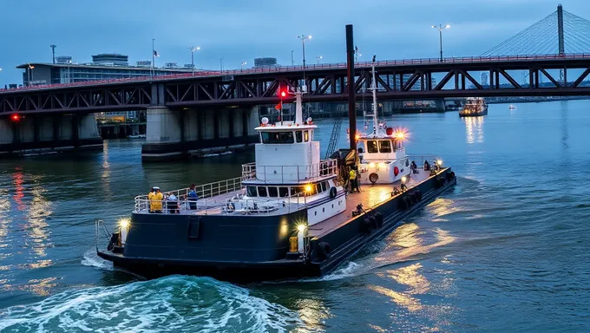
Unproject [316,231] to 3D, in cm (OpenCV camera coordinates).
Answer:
(78, 238, 2583)

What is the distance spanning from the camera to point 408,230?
33031mm

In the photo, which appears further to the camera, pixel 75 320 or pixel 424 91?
pixel 424 91

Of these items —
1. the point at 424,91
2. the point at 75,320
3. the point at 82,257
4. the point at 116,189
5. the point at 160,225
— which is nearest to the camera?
the point at 75,320

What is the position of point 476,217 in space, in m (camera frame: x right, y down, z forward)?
(9.32, 2.60, 35.94)

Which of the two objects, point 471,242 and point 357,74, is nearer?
point 471,242

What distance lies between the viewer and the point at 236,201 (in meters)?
25.9

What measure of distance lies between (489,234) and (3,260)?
2076cm

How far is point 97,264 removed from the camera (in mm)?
26734

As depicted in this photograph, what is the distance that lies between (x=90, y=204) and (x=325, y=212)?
69.9 ft

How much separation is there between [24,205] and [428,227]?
26115 mm

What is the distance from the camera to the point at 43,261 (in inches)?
1104

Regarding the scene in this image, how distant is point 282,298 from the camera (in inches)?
870

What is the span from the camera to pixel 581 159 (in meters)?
64.1

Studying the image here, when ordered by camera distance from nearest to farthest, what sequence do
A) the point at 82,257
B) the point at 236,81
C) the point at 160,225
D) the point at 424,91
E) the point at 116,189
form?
the point at 160,225 < the point at 82,257 < the point at 116,189 < the point at 424,91 < the point at 236,81

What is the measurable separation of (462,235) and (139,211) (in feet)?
48.3

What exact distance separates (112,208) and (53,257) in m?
13.3

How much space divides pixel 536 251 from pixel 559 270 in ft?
9.89

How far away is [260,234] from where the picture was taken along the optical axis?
23.0 m

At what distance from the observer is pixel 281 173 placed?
87.8 feet

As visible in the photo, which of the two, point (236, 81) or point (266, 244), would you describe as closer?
point (266, 244)

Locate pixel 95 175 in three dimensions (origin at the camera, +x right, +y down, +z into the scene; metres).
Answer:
(-17.89, 0.82, 62.97)

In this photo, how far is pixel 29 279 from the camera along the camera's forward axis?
82.7 feet
